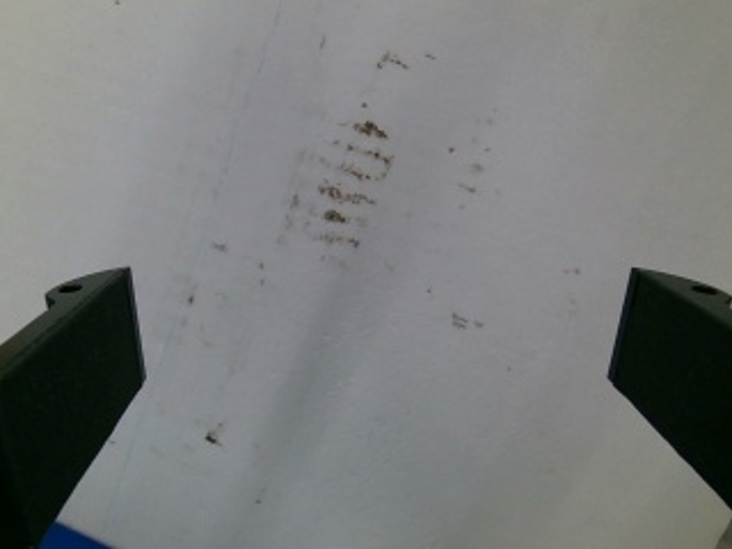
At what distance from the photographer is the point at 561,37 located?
23.6cm

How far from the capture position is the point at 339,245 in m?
0.25

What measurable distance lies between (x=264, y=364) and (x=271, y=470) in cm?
5.8

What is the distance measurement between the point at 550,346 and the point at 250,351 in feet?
0.50

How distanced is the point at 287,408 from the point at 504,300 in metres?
0.12

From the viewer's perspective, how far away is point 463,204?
24.6cm

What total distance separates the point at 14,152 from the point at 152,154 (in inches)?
2.98

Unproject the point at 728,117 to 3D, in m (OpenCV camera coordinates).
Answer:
(0.165, -0.072, 0.237)

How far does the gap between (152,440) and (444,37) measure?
0.841 feet

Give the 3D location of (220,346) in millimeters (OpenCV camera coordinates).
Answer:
(-77, 38, 257)

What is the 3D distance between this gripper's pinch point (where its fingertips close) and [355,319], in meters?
0.14

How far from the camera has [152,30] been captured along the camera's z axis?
24.0 centimetres

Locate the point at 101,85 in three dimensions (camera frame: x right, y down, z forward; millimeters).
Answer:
(-135, -97, 244)

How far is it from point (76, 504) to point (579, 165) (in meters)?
0.32

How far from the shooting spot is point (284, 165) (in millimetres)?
246

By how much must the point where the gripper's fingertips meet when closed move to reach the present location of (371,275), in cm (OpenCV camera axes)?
(0.1, -0.7, 13.7)

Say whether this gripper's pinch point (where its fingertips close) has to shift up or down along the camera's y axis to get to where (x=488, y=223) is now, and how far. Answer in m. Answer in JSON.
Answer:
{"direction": "up", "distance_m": 0.033}

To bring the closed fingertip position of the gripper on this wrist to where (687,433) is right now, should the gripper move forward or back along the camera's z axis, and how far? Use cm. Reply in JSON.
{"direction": "back", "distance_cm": 2.9}

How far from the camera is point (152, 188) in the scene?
249 mm

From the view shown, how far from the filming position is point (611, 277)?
0.25 meters

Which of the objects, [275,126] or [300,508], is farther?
[300,508]

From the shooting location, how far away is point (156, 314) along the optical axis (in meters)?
0.26

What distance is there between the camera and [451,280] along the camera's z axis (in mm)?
250

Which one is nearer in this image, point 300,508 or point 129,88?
point 129,88
